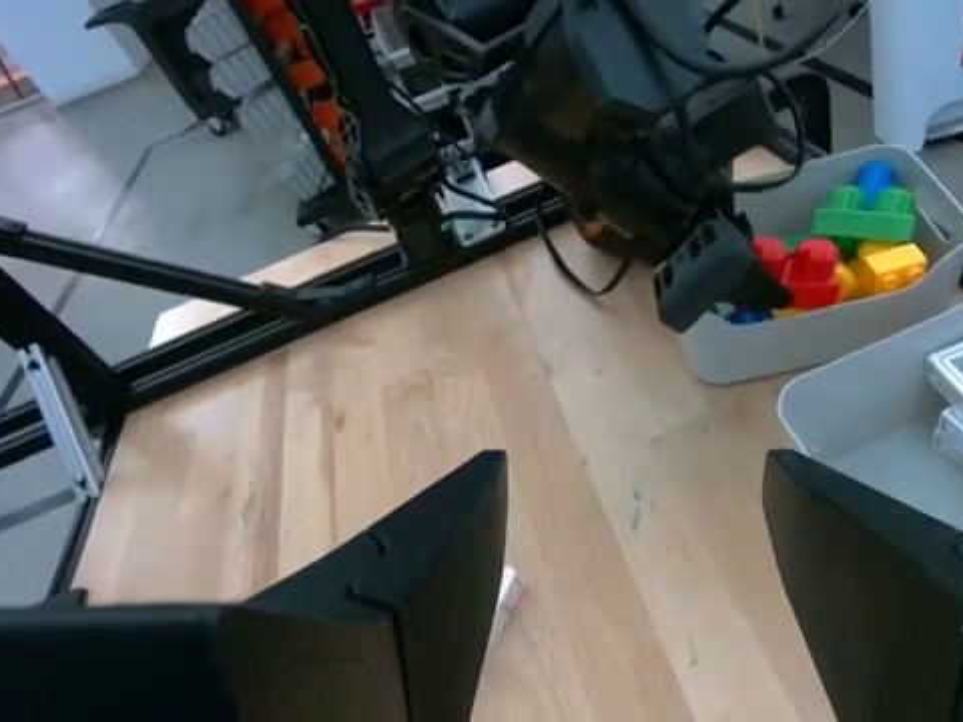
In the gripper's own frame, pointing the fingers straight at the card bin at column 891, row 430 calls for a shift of 18.3 centimetres right and 11.8 centimetres down.
